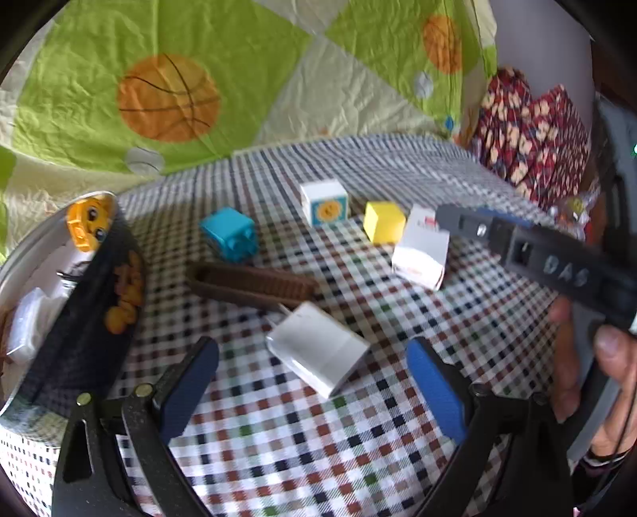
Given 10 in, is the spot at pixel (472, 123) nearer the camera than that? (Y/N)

N.

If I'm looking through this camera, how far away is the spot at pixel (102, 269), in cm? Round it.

11 cm.

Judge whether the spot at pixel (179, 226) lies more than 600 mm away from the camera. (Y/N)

N.

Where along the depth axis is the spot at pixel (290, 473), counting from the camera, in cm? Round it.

9 cm.

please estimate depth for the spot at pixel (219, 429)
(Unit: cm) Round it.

11 cm.

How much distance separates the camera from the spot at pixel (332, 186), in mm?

221 mm.

